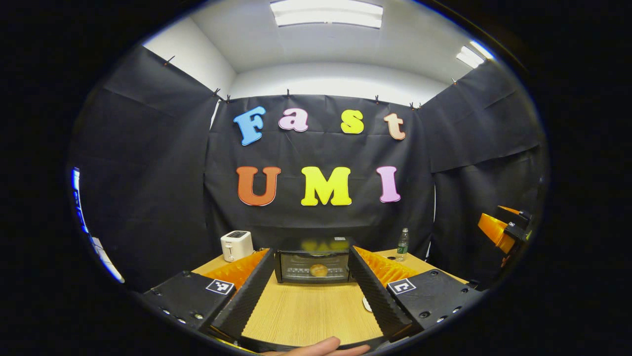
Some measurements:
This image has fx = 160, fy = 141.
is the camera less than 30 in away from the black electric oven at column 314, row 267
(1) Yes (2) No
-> 1
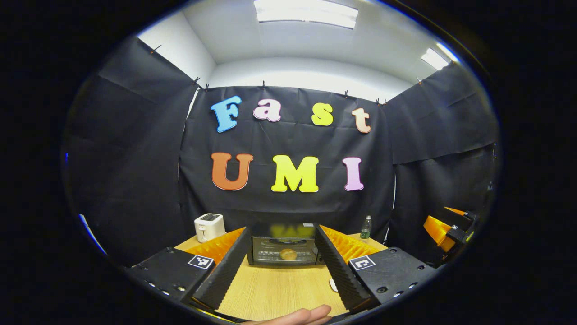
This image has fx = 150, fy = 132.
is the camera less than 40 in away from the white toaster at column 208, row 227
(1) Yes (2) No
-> 1
